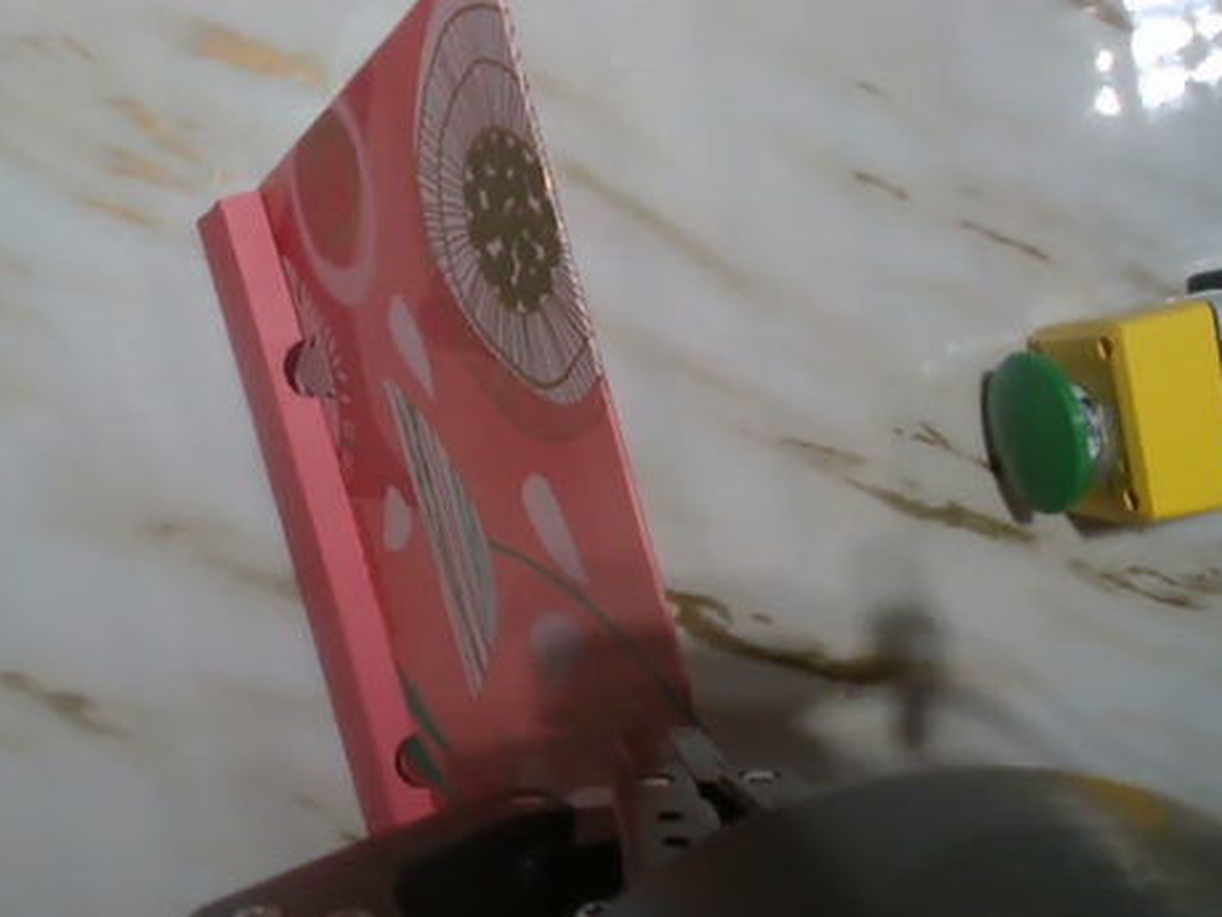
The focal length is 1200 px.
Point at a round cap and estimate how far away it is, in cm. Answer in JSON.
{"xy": [1034, 413], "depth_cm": 43.6}
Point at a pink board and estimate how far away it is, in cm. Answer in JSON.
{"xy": [444, 362], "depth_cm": 34.3}
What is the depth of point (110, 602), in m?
0.476
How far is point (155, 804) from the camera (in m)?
0.481
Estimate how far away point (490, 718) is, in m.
0.386
